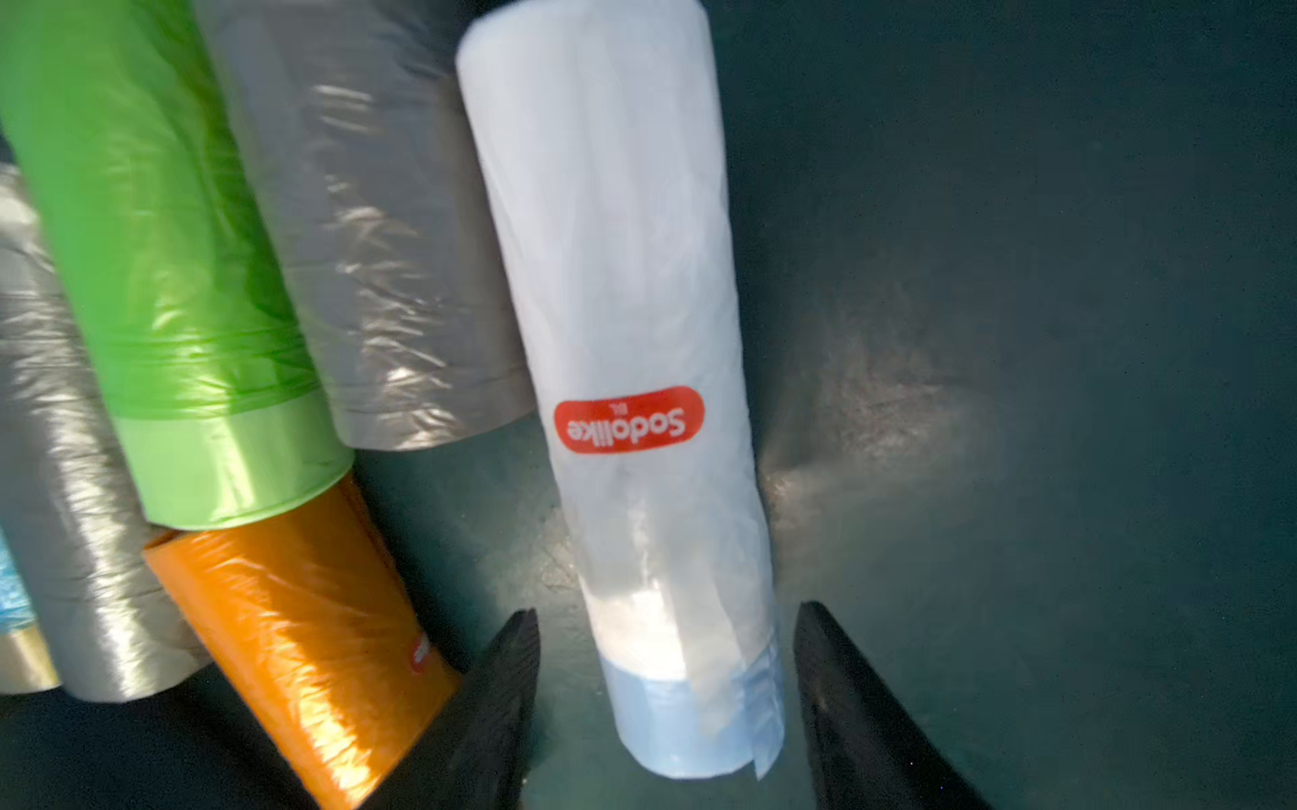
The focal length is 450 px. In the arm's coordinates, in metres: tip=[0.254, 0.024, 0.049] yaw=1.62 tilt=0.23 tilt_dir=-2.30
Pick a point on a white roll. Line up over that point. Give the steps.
White roll: pixel (588, 79)
Spot straight below the gripper: (670, 649)
Offset right in the image ≈ -0.013 m
Offset up in the image ≈ 0.097 m
Image right, in the arm's axes = (cos(yaw), sin(yaw)) = (cos(1.62), sin(1.62)) = (-0.049, 0.999)
Image up, in the arm's axes = (-sin(yaw), cos(yaw)) = (-0.999, -0.049)
Move = offset right × image right + offset up × image up = -0.013 × (-0.049, 0.999) + 0.097 × (-0.999, -0.049) = (-0.096, -0.018) m
Goal = tip + move = (0.254, 0.024) + (-0.096, -0.018) = (0.158, 0.006) m
Distance to move = √((-0.096)² + (-0.018)²) = 0.098 m
Lined up before the move (within 0.02 m)? 0.098 ≥ 0.02, so no
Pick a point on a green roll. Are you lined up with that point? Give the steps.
Green roll: pixel (119, 136)
Spot straight below the gripper: (670, 649)
Offset right in the image ≈ -0.106 m
Offset up in the image ≈ 0.092 m
Image right, in the arm's axes = (cos(yaw), sin(yaw)) = (cos(1.62), sin(1.62)) = (-0.049, 0.999)
Image up, in the arm's axes = (-sin(yaw), cos(yaw)) = (-0.999, -0.049)
Move = offset right × image right + offset up × image up = -0.106 × (-0.049, 0.999) + 0.092 × (-0.999, -0.049) = (-0.087, -0.110) m
Goal = tip + move = (0.254, 0.024) + (-0.087, -0.110) = (0.167, -0.086) m
Distance to move = √((-0.087)² + (-0.110)²) = 0.140 m
Lined up (within 0.02 m)? 0.140 ≥ 0.02, so no
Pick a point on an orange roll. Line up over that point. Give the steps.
Orange roll: pixel (286, 588)
Spot straight below the gripper: (670, 649)
Offset right in the image ≈ -0.108 m
Offset up in the image ≈ -0.011 m (measured parallel to the ground, though from here the point appears above the landing spot)
Image right, in the arm's axes = (cos(yaw), sin(yaw)) = (cos(1.62), sin(1.62)) = (-0.049, 0.999)
Image up, in the arm's axes = (-sin(yaw), cos(yaw)) = (-0.999, -0.049)
Move = offset right × image right + offset up × image up = -0.108 × (-0.049, 0.999) + (-0.011) × (-0.999, -0.049) = (0.016, -0.107) m
Goal = tip + move = (0.254, 0.024) + (0.016, -0.107) = (0.270, -0.083) m
Distance to move = √(0.016² + (-0.107)²) = 0.108 m
Lined up before the move (within 0.02 m)? 0.108 ≥ 0.02, so no
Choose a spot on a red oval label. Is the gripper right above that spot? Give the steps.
Red oval label: pixel (637, 423)
Spot straight below the gripper: (670, 649)
Offset right in the image ≈ -0.006 m
Offset up in the image ≈ 0.048 m
Image right, in the arm's axes = (cos(yaw), sin(yaw)) = (cos(1.62), sin(1.62)) = (-0.049, 0.999)
Image up, in the arm's axes = (-sin(yaw), cos(yaw)) = (-0.999, -0.049)
Move = offset right × image right + offset up × image up = -0.006 × (-0.049, 0.999) + 0.048 × (-0.999, -0.049) = (-0.048, -0.008) m
Goal = tip + move = (0.254, 0.024) + (-0.048, -0.008) = (0.206, 0.016) m
Distance to move = √((-0.048)² + (-0.008)²) = 0.049 m
Lined up (within 0.02 m)? 0.049 ≥ 0.02, so no
